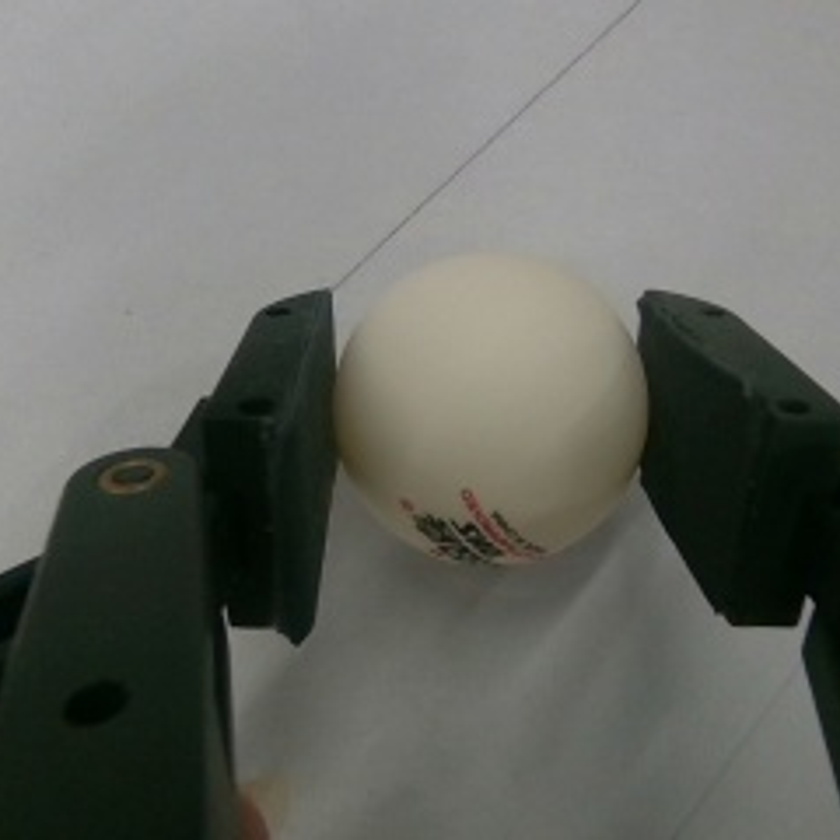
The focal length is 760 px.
Side to side, the width of the white ball at (491,407) is about 1.5 in.
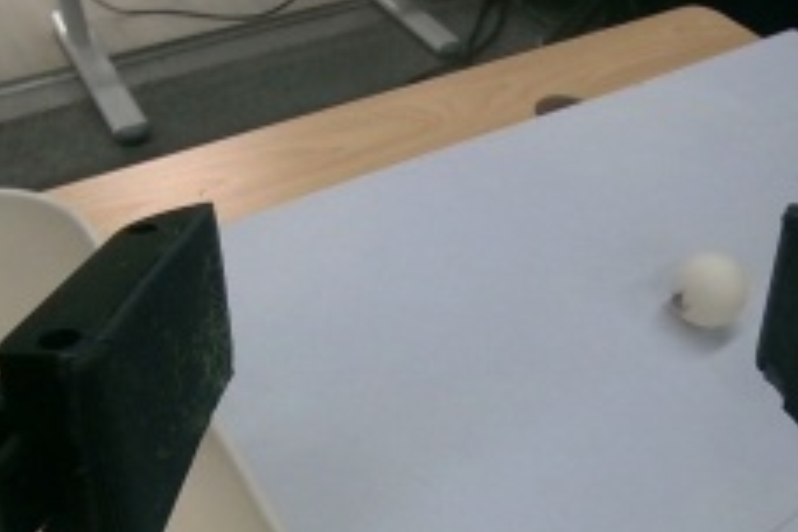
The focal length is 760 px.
Side to side, the width of the ball at (712,288) is about 1.5 in.
